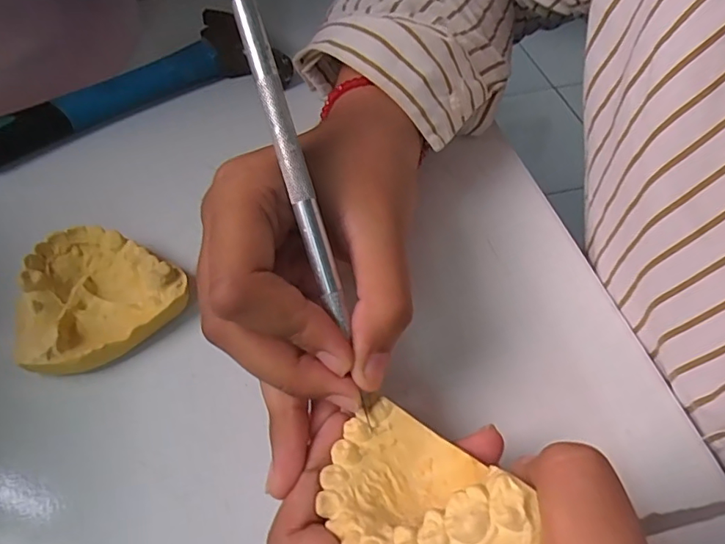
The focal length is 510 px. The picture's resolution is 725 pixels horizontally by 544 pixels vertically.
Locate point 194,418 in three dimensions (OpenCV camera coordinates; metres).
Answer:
(-0.062, 0.054, 0.188)

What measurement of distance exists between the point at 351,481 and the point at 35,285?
0.146 meters

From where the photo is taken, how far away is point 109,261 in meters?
0.216

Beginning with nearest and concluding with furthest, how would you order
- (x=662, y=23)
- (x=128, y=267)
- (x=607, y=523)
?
(x=607, y=523), (x=662, y=23), (x=128, y=267)

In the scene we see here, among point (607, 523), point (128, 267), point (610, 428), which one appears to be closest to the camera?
point (607, 523)

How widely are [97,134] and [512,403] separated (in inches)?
10.06

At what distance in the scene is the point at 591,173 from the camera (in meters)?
0.228

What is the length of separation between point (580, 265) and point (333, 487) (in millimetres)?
159

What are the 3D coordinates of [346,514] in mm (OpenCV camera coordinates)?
(-4, 66, 142)

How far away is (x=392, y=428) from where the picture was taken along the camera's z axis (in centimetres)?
16.0

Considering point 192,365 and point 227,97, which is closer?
point 192,365

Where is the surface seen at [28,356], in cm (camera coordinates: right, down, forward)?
(-12.4, 3.1, 18.5)

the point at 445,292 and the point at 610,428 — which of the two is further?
the point at 445,292

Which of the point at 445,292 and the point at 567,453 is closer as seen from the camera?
the point at 567,453

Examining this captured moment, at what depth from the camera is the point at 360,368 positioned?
0.154m

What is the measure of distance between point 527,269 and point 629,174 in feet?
0.209

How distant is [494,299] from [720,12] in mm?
127

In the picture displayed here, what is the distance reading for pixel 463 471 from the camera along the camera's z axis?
14.8cm

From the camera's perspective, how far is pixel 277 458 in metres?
0.153

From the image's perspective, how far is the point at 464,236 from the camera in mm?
243

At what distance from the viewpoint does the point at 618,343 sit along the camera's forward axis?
216mm

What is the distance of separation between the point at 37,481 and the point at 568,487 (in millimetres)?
169

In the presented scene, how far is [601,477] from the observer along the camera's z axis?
11.1cm
